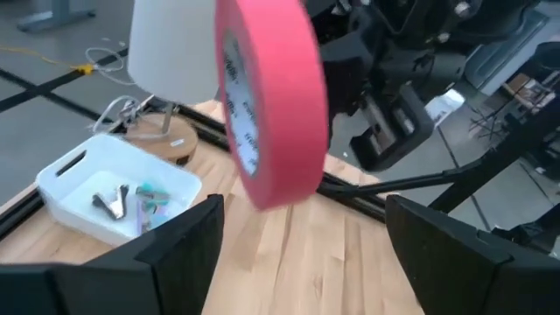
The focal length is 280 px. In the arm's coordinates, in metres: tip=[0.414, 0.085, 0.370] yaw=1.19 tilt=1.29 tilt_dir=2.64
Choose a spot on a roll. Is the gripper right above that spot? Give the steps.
Roll: pixel (272, 96)
Spot straight below the gripper: below the picture
Offset right in the picture ≈ -0.027 m
Offset up in the picture ≈ 0.024 m
Picture right, in the arm's axes = (cos(yaw), sin(yaw)) = (cos(1.19), sin(1.19)) = (0.372, 0.928)
Picture up, in the arm's axes = (-sin(yaw), cos(yaw)) = (-0.928, 0.372)
Move = offset right × picture right + offset up × picture up = -0.027 × (0.372, 0.928) + 0.024 × (-0.928, 0.372) = (-0.032, -0.016) m
New position = tip + move = (0.414, 0.085) + (-0.032, -0.016) = (0.382, 0.069) m
Distance to move = √((-0.032)² + (-0.016)²) = 0.036 m
Lined up (within 0.02 m)? 0.036 ≥ 0.02, so no
